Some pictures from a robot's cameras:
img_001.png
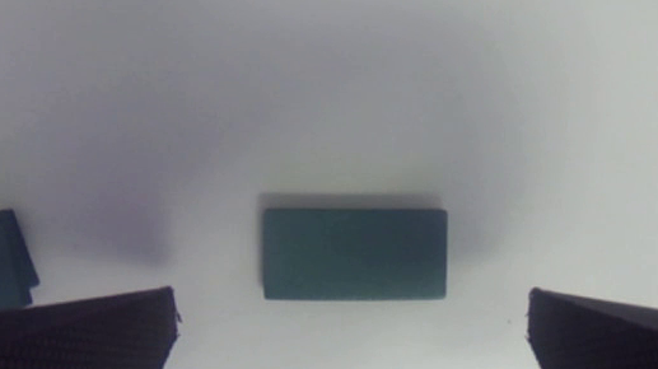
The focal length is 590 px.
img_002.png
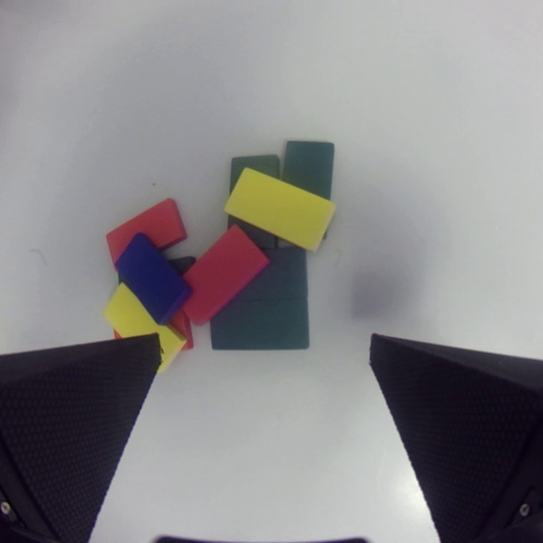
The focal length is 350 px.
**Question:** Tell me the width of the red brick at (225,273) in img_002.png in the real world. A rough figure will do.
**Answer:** 0.02 meters

